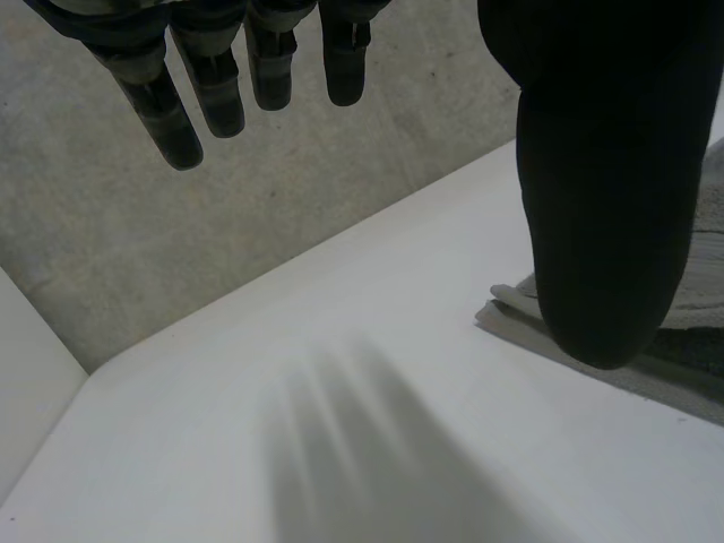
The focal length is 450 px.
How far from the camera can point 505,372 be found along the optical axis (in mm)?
246

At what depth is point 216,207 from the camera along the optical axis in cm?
64.3

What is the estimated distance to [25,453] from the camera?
432 mm

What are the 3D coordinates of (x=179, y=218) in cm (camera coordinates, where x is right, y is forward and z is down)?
(-26.2, 63.2, -8.1)

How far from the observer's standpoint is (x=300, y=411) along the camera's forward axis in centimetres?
30.1

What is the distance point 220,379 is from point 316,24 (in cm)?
50.7

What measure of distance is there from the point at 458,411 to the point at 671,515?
0.332 feet

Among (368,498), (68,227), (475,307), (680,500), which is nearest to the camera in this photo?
(680,500)

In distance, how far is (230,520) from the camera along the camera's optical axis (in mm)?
236

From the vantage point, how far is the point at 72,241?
60.0 centimetres

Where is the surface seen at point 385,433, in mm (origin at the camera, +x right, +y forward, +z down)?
(12, 244, 87)

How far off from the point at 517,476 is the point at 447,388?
7.4 centimetres

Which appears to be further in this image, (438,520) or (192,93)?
(192,93)

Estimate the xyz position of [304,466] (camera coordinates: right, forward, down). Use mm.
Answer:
(-33, 249, 108)

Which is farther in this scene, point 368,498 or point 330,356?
point 330,356

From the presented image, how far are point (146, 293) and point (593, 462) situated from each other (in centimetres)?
62.0

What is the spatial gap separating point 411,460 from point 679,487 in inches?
4.31

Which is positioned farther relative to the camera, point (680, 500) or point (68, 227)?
point (68, 227)

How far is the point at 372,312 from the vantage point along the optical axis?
15.29 inches

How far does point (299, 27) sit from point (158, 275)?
406 mm

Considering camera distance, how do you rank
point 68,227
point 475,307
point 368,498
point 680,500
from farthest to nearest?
point 68,227 > point 475,307 > point 368,498 > point 680,500

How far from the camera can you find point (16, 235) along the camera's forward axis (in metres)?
0.580

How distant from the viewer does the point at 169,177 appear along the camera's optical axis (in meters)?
0.616
